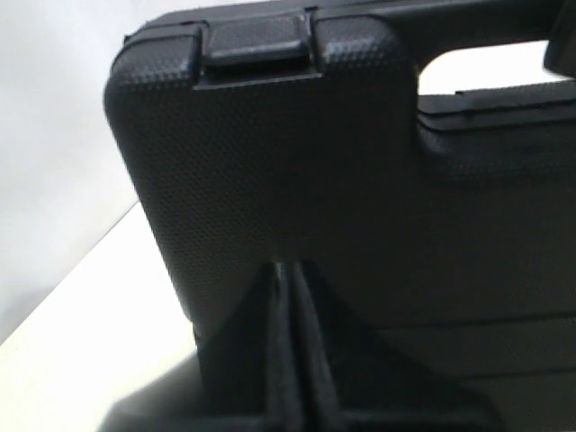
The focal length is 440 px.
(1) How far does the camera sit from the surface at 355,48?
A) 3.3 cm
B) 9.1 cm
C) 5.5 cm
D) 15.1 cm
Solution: B
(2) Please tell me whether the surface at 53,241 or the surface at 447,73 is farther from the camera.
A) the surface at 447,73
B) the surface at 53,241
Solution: A
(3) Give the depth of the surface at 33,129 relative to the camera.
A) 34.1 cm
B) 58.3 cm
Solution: A
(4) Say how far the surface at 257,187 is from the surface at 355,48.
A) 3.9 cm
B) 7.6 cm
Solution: A
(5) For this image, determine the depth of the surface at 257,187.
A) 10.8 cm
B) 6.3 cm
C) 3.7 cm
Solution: A
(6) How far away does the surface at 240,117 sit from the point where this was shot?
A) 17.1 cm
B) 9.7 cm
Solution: B
